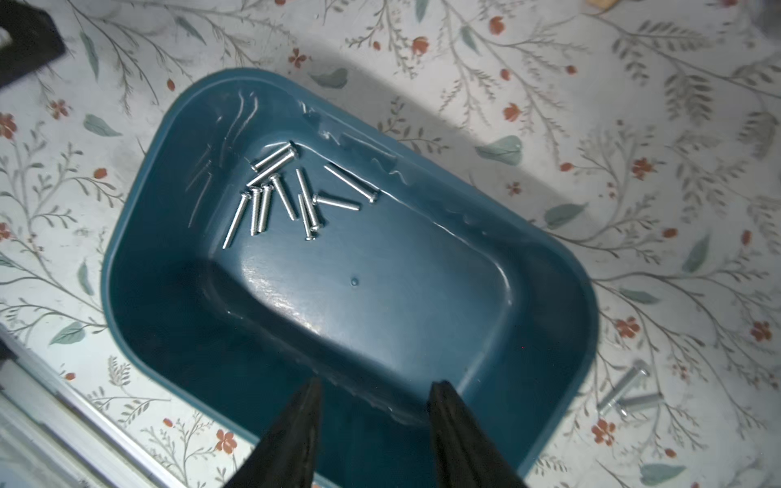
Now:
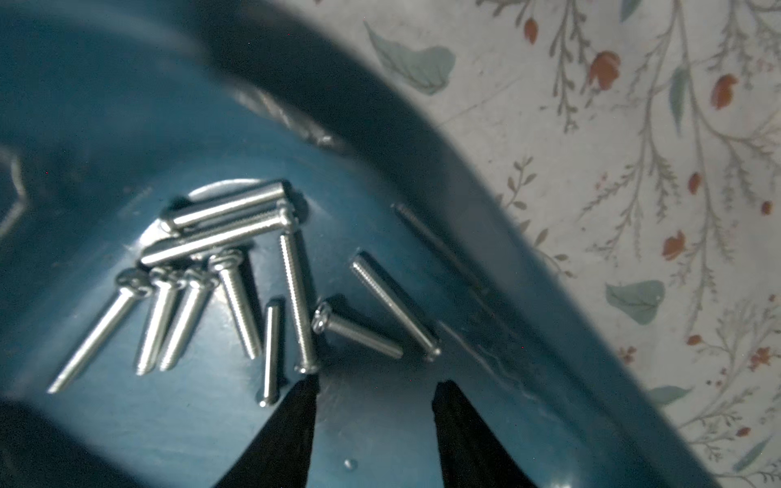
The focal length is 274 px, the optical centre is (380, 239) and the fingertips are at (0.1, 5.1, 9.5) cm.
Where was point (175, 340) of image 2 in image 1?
[262, 216]
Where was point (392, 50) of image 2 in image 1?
[321, 78]
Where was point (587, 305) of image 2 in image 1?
[467, 162]
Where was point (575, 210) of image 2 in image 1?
[434, 113]
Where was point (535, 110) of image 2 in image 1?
[392, 75]
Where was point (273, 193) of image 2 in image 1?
[286, 146]
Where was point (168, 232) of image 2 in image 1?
[254, 171]
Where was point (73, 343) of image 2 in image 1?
[229, 224]
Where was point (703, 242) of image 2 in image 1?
[532, 103]
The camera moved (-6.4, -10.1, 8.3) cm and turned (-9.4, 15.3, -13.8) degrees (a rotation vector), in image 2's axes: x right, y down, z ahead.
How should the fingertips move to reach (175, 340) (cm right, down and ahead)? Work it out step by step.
In image 1: (262, 216)
Lens distortion: small
Without the rotation = (262, 216) rotated by (9.4, -15.3, 13.8) degrees = (172, 118)
Parallax in y = 118 - 340 = -222 px
Pixels from centre = 118 - 239 = -121 px
Depth = (focal length * move down - pixels from centre * move ahead) / parallax = (274 * (-10.1) - (-121) * 8.3) / (-222) = (-2767.4 - (-1004.3)) / (-222) = -1763.1 / (-222) = 7.9 cm
Right of the camera ~ -5.9 cm
Down from the camera ~ 2.7 cm
Offset = (right, down, depth) - fingertips = (-5.9, 2.7, 7.9) - (0.1, 5.1, 9.5) = (-6.0, -2.4, -1.6) cm
Would closing now pinch that exact spot? no
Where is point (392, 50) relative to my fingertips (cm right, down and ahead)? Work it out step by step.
In image 1: (321, 78)
Lens distortion: small
Without the rotation = (321, 78) rotated by (9.4, -15.3, 13.8) degrees = (282, -30)
Parallax in x = 282 - 392 = -110 px
Pixels from centre = 282 - 380 = -98 px
Depth = (focal length * move right - pixels from centre * move ahead) / parallax = (274 * (-6.4) - (-98) * 8.3) / (-110) = (-1753.6 - (-813.4)) / (-110) = -940.2 / (-110) = 8.5 cm
Right of the camera ~ 0.4 cm
Down from the camera ~ -5.5 cm
Offset = (right, down, depth) - fingertips = (0.4, -5.5, 8.5) - (0.1, 5.1, 9.5) = (0.3, -10.6, -1.0) cm
Would closing now pinch that exact spot? no
